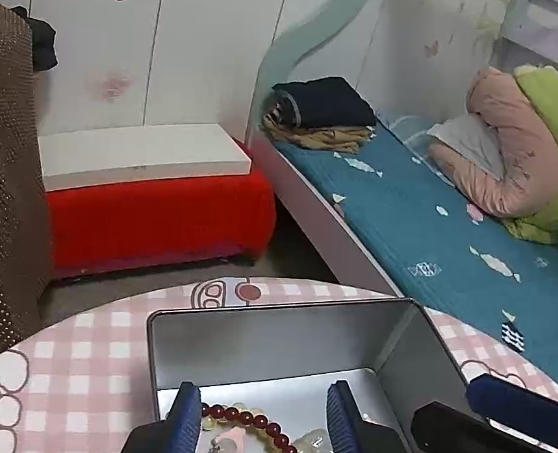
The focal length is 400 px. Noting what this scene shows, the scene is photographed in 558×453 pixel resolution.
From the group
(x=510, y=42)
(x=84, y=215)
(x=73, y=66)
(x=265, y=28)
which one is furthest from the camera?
(x=510, y=42)

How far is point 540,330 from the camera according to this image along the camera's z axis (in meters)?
0.81

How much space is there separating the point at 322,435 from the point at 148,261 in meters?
1.08

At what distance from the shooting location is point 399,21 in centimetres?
143.8

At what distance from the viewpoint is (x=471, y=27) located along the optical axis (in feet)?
5.13

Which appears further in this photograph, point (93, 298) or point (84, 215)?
point (93, 298)

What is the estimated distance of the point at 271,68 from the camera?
135.8 centimetres

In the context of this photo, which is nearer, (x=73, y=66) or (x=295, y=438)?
(x=295, y=438)

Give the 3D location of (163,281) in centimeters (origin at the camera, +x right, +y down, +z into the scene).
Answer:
(-36.9, 17.2, 124.0)

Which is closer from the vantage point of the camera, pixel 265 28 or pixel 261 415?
pixel 261 415

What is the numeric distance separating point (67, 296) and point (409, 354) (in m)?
1.14

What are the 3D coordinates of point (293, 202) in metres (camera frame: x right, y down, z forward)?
(0.046, -0.073, 1.232)

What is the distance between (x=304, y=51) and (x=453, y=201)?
0.74m

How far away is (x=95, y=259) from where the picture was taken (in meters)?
1.09

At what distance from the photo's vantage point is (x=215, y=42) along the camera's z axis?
4.103 feet

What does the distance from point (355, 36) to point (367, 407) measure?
4.888 ft

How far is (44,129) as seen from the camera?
1.15m

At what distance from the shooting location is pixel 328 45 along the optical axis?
55.02 inches

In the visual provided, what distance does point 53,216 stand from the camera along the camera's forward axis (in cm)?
95.8

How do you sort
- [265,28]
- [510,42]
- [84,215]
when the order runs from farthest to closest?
[510,42], [265,28], [84,215]

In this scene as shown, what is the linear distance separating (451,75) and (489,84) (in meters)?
0.46

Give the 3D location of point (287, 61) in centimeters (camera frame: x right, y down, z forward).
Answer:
(3.3, -59.9, 136.4)

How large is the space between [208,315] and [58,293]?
1126mm
